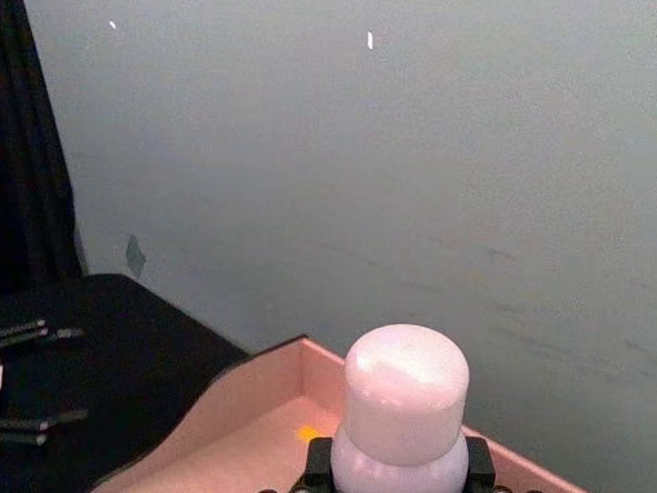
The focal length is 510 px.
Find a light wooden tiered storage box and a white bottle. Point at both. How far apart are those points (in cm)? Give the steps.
Light wooden tiered storage box: pixel (240, 444), depth ≈ 37.6 cm
White bottle: pixel (398, 451), depth ≈ 13.3 cm
Offset across the image ≈ 12.6 cm
Depth offset = 37.6 - 13.3 = 24.3 cm
Distance = sqrt(offset across the image^2 + depth offset^2) = sqrt(12.6^2 + 24.3^2) = 27.4 cm
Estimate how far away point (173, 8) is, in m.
0.54
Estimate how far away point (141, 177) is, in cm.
70.8
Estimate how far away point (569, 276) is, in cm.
34.6
